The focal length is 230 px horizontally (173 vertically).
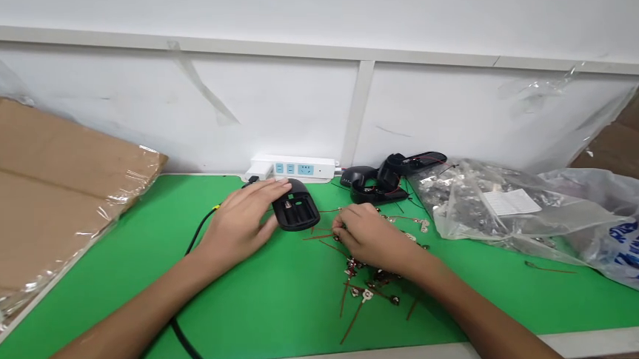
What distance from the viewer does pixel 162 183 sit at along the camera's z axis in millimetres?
500

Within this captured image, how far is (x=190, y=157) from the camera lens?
531 mm

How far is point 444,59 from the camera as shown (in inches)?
13.83

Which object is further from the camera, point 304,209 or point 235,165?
point 235,165

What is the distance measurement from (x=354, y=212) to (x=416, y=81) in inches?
12.80

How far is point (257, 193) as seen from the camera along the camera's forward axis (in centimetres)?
32.6

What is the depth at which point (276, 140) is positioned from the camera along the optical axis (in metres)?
0.507

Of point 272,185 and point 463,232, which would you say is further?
point 463,232

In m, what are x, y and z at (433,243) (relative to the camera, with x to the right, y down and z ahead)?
(0.198, 0.145, 0.413)

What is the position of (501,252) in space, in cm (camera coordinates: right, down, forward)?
(30.7, 16.1, 39.9)

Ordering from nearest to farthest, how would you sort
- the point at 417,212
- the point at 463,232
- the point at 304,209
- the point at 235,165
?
the point at 304,209 < the point at 463,232 < the point at 417,212 < the point at 235,165

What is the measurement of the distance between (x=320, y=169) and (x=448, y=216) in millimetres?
272

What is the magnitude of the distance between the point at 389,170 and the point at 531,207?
0.267m

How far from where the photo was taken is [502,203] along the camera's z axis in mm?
425

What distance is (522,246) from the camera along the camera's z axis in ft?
1.298

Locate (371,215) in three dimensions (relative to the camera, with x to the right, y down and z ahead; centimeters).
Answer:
(7.9, 7.1, 36.3)

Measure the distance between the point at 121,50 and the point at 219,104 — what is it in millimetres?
156

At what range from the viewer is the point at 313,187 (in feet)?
1.659

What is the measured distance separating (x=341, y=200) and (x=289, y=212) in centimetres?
17.1

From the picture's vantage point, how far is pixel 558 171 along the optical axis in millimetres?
527

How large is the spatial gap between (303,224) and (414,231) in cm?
22.7

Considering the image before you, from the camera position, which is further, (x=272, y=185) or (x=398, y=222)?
(x=398, y=222)

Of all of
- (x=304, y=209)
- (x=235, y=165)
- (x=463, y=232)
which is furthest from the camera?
(x=235, y=165)
